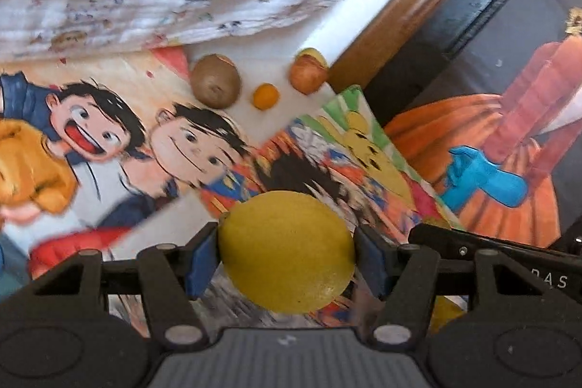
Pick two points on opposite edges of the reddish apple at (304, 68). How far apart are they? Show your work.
Physical size ≈ 6.3 cm
Endpoints: (294, 58), (322, 85)
Apparent size = √((322 − 294)² + (85 − 58)²) = 39 px
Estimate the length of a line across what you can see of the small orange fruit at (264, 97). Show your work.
Physical size ≈ 3.5 cm
Endpoints: (254, 107), (275, 87)
Apparent size = √((275 − 254)² + (107 − 87)²) = 29 px
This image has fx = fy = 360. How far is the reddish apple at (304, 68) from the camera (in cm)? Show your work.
Depth = focal length × physical size / apparent size = 360 × 6.3 / 39 = 58.2 cm
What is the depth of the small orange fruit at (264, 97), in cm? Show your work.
Depth = focal length × physical size / apparent size = 360 × 3.5 / 29 = 43.4 cm
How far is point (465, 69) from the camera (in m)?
0.778
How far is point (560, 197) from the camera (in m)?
0.752
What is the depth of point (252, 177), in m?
0.314
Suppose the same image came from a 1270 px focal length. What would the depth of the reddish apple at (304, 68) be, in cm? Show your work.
Depth = focal length × physical size / apparent size = 1270 × 6.3 / 39 = 205.2 cm
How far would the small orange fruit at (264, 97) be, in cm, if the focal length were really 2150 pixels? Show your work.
Depth = focal length × physical size / apparent size = 2150 × 3.5 / 29 = 259.5 cm
